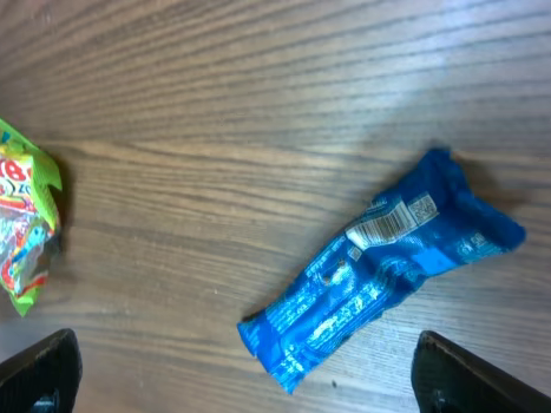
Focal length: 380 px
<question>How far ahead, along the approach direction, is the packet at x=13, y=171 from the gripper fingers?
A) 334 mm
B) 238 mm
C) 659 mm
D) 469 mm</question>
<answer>B</answer>
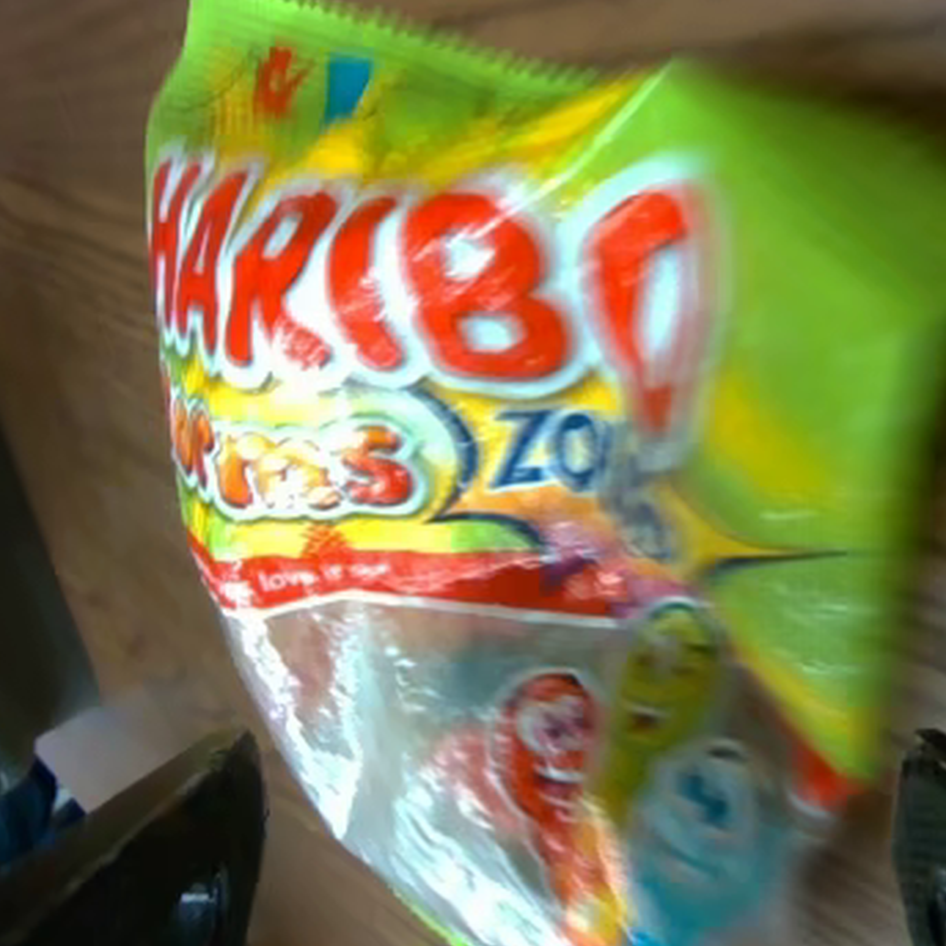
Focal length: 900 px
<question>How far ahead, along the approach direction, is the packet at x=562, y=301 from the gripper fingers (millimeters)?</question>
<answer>17 mm</answer>
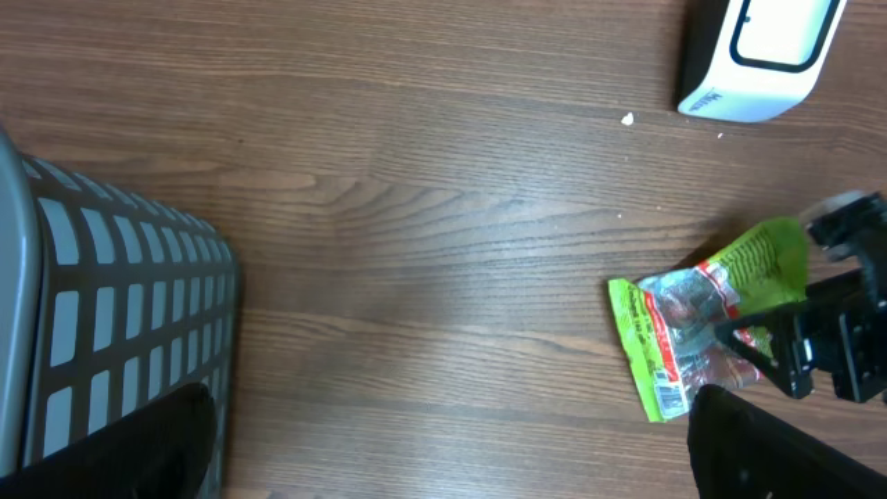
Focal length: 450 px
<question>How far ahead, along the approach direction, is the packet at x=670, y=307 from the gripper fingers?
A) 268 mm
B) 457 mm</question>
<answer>A</answer>
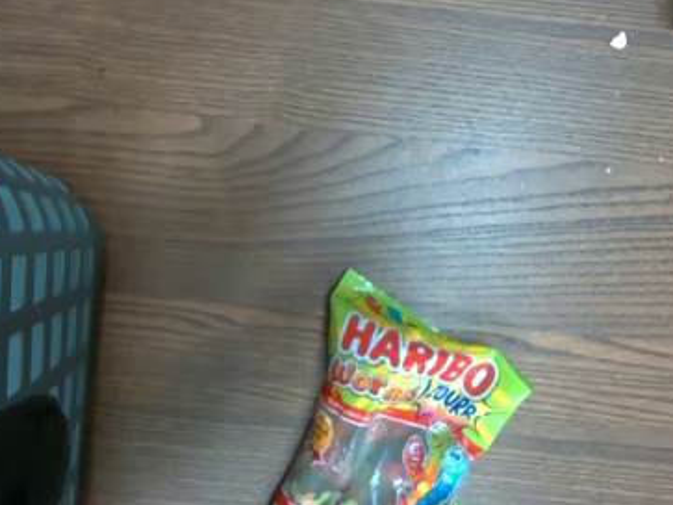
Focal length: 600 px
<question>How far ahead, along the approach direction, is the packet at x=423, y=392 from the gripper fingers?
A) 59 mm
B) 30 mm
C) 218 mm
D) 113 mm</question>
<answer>C</answer>
